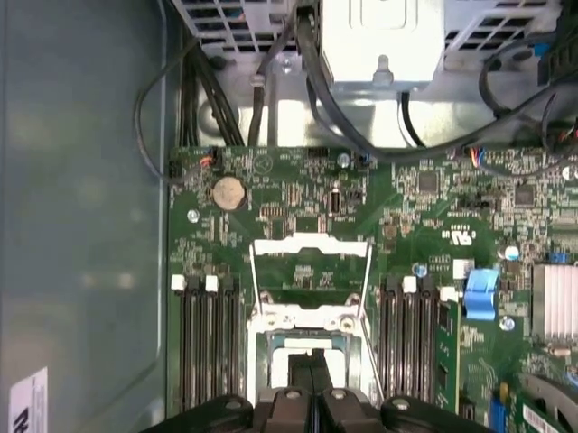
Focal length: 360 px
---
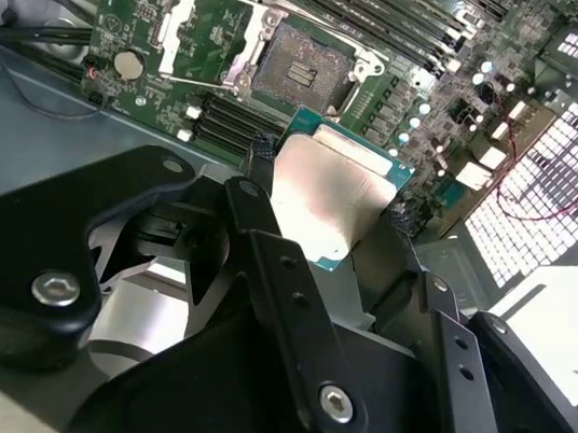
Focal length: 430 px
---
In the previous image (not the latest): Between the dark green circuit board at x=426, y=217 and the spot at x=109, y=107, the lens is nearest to the spot at x=109, y=107.
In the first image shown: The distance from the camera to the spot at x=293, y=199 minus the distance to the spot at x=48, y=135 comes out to 4.1 in.
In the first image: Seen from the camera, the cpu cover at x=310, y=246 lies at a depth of 8.6 in.
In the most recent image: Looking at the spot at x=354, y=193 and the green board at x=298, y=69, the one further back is the green board at x=298, y=69.
